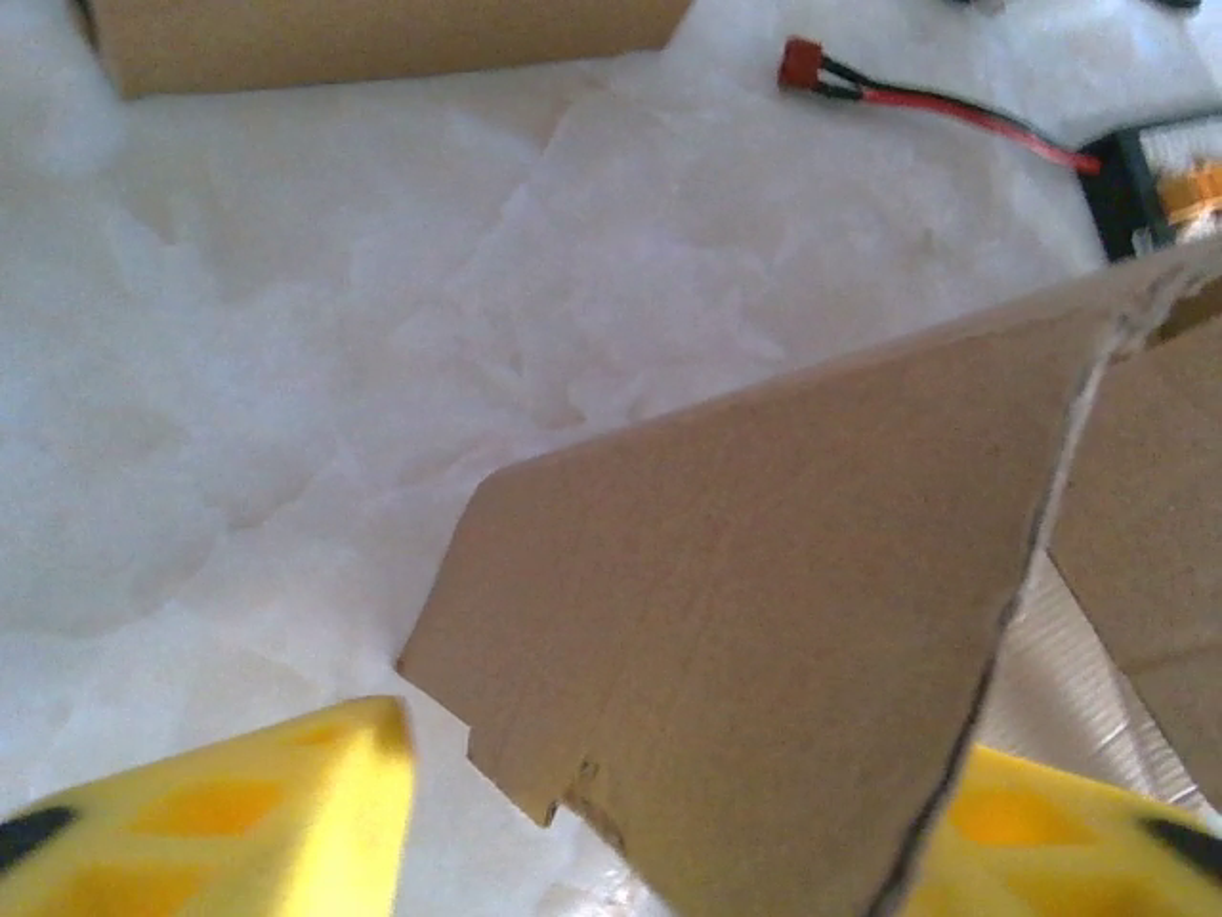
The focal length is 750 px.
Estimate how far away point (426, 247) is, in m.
0.18
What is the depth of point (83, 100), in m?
0.16
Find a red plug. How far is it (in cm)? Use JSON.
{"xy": [804, 56], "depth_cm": 23.6}
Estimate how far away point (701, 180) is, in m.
0.22
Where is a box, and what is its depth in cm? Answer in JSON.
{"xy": [159, 46], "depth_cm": 15.2}
